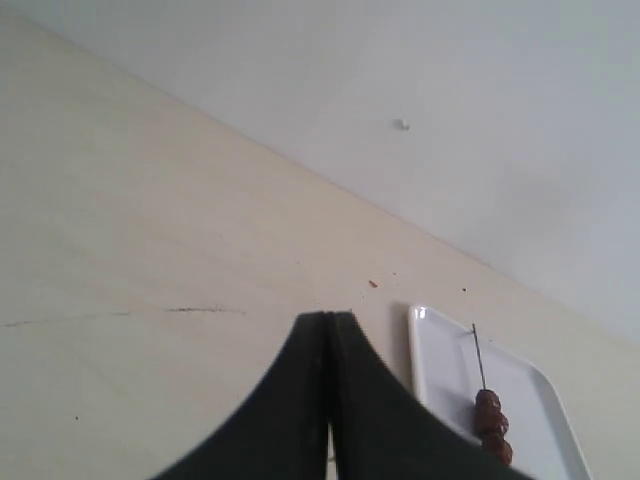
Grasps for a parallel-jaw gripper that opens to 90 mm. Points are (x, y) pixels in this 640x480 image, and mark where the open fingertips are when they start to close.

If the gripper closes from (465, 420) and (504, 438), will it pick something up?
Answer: Yes

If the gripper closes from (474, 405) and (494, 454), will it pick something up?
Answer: No

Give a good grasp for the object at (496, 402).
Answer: [[470, 390], [500, 474]]

